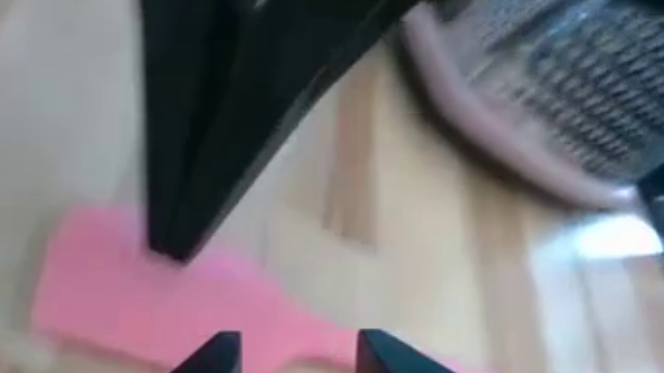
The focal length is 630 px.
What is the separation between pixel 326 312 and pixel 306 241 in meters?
0.02

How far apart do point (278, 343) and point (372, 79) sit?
0.487 feet

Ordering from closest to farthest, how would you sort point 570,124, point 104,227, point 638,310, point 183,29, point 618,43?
point 183,29, point 104,227, point 618,43, point 570,124, point 638,310

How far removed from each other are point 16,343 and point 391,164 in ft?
0.53

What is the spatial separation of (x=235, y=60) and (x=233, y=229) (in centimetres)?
7.2

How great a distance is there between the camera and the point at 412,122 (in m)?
0.28

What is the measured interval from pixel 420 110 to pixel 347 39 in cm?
19.0

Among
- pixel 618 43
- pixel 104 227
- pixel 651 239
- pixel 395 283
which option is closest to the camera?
pixel 104 227

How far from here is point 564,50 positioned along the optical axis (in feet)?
0.91

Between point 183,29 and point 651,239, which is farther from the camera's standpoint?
point 651,239

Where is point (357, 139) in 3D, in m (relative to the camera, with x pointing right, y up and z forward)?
(0.008, 0.017, 0.241)

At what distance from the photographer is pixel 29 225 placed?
0.13 metres

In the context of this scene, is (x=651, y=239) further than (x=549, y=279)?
Yes

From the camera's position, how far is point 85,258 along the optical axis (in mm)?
134

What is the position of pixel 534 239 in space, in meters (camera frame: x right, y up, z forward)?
(0.090, -0.025, 0.296)

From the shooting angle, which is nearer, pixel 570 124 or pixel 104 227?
pixel 104 227

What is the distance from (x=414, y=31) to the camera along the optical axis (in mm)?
286

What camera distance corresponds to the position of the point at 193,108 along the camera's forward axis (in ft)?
0.35

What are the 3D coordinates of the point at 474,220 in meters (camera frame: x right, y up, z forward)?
(0.058, -0.014, 0.267)

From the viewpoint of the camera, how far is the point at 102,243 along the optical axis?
13.9cm

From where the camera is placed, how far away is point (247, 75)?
0.10 m

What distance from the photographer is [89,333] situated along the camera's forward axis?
0.410 feet

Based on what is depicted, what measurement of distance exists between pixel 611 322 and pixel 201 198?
0.25 m
